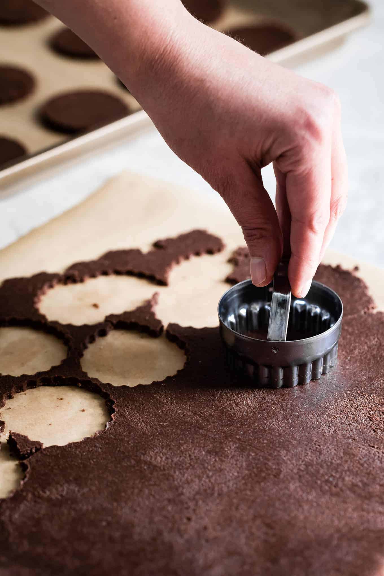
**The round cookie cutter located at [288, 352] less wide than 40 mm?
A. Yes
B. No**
B. No

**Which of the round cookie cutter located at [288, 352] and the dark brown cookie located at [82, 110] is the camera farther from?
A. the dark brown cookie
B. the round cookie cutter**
A. the dark brown cookie

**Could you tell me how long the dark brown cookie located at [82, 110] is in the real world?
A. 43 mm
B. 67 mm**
B. 67 mm

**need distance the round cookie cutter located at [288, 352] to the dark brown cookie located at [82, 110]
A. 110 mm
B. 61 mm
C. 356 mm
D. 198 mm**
C. 356 mm

